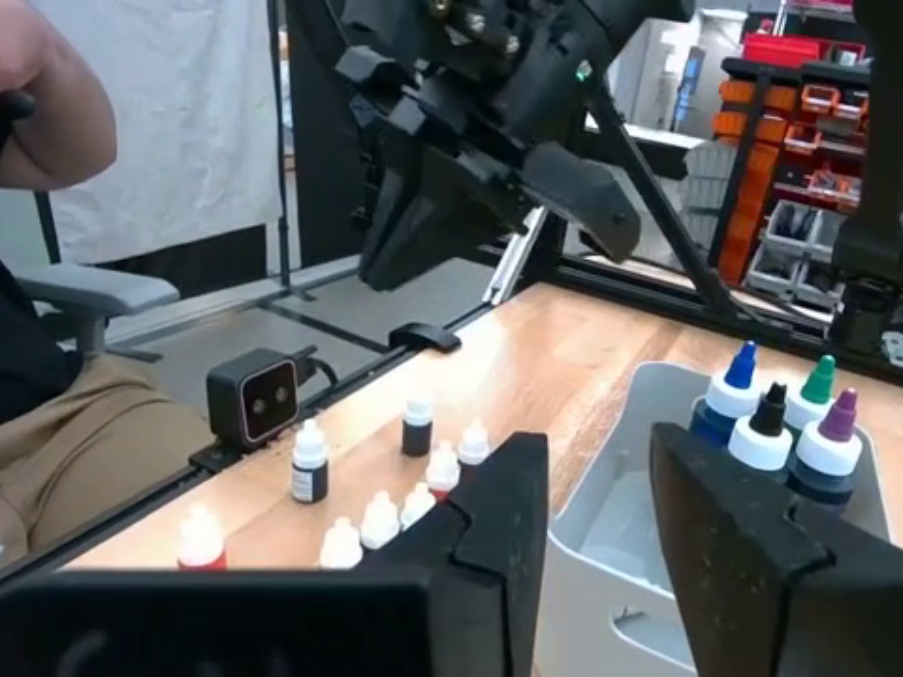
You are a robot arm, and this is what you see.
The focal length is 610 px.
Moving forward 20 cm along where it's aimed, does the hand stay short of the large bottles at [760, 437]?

no

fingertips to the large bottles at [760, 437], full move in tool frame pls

The TCP reaches the large bottles at [760, 437] after a tool-frame translation of 9.2 cm right, 8.7 cm down and 15.7 cm forward.

